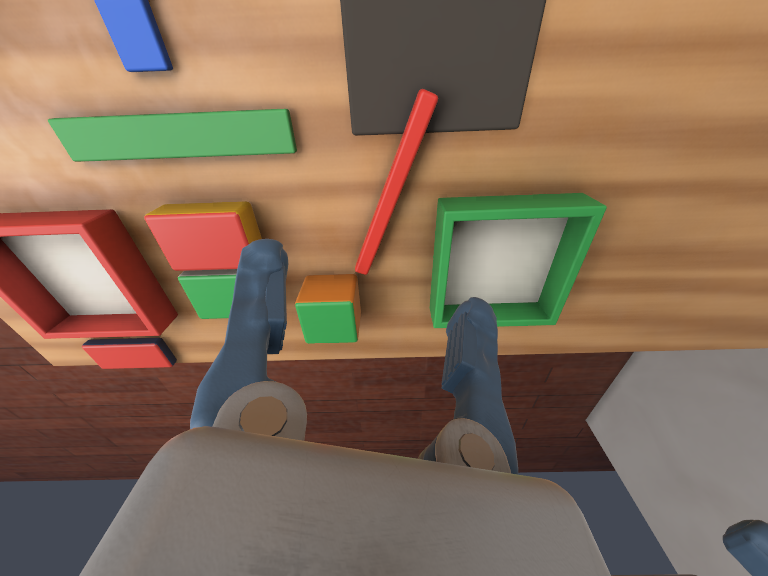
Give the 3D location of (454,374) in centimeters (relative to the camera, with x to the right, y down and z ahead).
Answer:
(2.4, 3.0, 9.7)

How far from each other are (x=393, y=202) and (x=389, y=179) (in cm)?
1.9

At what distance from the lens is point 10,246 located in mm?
273

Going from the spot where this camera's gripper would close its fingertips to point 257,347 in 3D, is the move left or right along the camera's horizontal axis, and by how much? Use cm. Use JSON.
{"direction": "left", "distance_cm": 2.9}

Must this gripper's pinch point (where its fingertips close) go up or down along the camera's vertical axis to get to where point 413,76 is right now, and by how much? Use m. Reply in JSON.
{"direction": "up", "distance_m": 0.149}

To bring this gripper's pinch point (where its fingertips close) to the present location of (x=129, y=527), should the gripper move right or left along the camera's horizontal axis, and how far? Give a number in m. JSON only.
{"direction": "left", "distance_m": 0.025}

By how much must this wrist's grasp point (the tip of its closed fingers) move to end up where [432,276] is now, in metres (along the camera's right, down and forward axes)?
(0.054, -0.013, 0.172)

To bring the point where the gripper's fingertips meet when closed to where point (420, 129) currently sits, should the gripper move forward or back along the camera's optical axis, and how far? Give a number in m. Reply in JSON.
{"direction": "forward", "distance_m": 0.083}

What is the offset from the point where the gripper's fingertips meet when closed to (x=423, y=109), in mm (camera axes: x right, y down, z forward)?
(32, -126, 75)

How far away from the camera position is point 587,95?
0.684 feet

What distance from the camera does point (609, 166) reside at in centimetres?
23.7

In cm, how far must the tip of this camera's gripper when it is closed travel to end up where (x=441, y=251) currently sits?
13.7

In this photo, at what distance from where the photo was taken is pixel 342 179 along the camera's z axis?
243 mm

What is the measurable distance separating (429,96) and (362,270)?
0.152 m

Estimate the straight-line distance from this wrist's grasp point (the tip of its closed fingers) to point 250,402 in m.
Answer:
0.071

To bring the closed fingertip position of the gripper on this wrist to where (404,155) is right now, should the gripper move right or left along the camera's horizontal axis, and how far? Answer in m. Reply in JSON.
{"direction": "right", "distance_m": 0.020}

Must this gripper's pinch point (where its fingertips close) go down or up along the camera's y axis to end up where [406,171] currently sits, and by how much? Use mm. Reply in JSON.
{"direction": "up", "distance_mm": 93}

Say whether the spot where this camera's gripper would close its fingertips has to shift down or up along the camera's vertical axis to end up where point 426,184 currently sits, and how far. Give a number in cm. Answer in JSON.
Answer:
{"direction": "up", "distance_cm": 9.0}

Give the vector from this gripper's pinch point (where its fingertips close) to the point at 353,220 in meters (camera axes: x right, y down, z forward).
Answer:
(-0.024, -0.064, 0.142)
